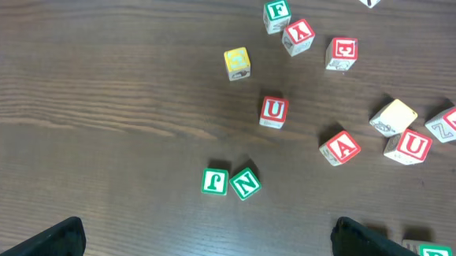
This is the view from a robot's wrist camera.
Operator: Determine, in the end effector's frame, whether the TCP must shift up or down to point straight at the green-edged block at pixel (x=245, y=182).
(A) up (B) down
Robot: (B)
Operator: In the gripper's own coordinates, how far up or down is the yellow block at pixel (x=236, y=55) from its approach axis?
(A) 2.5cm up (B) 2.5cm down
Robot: (A)
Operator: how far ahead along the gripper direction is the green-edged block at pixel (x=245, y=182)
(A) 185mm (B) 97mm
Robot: (A)
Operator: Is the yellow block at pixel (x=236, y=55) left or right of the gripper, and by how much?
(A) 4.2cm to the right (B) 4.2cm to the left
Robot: (A)
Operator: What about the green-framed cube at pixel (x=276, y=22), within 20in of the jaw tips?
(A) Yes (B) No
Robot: (A)
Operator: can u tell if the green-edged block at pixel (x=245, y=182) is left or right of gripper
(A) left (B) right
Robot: (B)
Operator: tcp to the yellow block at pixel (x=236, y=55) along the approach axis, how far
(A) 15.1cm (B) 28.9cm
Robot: (B)
